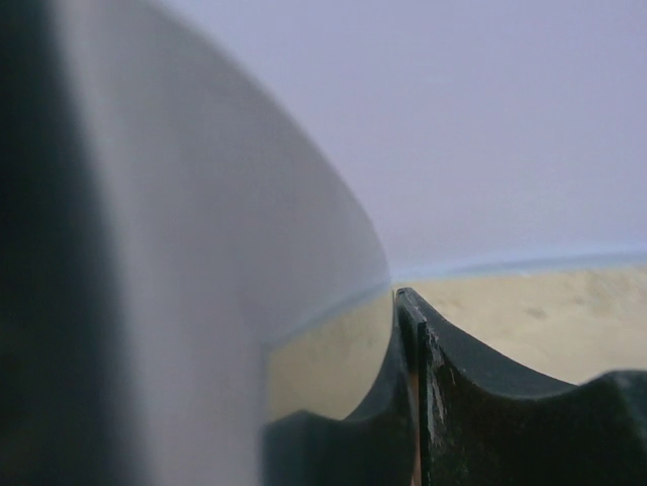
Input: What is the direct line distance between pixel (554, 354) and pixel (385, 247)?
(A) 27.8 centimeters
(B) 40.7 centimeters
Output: A
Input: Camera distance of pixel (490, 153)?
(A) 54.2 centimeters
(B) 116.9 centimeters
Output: A
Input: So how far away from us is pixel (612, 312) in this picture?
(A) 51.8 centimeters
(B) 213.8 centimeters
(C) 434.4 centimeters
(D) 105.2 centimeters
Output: A
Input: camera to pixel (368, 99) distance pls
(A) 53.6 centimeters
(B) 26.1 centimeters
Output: A
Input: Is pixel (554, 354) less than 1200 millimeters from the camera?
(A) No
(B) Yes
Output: B
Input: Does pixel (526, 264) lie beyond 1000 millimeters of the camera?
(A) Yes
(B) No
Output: B
